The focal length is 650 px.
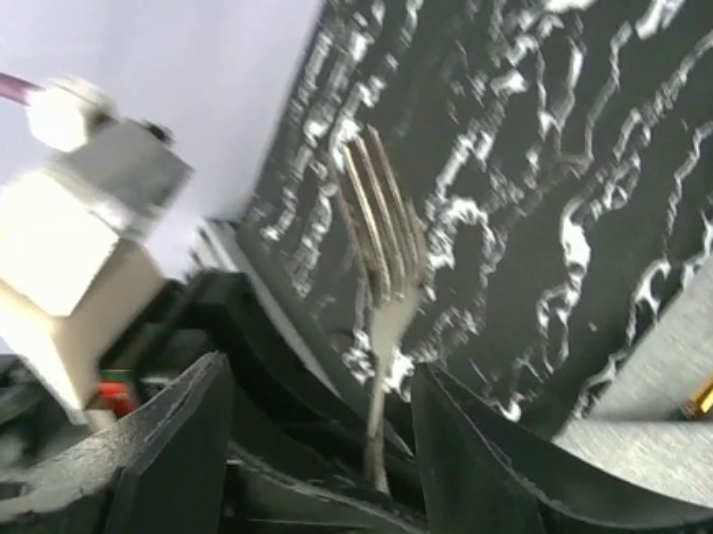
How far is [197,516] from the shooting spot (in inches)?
4.28

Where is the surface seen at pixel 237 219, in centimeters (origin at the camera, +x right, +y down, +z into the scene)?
(-11.8, -4.7, 63.0)

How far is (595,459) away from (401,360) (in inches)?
6.44

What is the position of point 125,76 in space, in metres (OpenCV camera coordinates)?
(-0.201, -0.166, 0.553)

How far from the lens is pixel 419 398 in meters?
0.129

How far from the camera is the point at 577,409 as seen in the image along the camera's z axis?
33.1 cm

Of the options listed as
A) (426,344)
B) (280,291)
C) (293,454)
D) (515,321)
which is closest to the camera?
(293,454)

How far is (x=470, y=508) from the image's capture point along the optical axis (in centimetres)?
8.7

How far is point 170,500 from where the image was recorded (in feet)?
0.293

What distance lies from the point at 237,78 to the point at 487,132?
30.1 centimetres

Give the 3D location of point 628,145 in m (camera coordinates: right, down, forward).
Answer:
(0.131, -0.059, 0.320)

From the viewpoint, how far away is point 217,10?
558 mm

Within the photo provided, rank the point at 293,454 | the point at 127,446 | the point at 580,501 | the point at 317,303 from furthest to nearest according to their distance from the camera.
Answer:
the point at 317,303 → the point at 293,454 → the point at 127,446 → the point at 580,501

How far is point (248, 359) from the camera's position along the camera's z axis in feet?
0.667

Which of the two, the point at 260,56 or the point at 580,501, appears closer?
the point at 580,501

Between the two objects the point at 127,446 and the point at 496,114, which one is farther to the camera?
the point at 496,114

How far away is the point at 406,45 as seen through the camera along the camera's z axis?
1.481ft

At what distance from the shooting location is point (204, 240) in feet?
2.250

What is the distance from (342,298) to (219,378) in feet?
1.179

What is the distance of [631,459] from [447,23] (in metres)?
0.286

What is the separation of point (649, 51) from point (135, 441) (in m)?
0.309

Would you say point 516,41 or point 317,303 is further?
point 317,303

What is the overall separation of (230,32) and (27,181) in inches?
18.38
